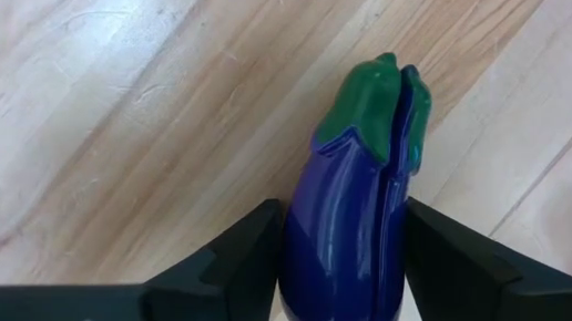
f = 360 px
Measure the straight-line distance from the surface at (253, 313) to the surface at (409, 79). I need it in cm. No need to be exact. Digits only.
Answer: 6
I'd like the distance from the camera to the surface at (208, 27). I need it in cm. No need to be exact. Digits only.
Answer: 9
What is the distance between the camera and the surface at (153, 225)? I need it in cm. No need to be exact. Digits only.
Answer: 10
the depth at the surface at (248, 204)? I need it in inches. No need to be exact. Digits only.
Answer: 4
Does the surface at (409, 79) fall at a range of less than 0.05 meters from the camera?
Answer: no
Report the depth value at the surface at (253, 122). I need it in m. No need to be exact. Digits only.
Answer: 0.10
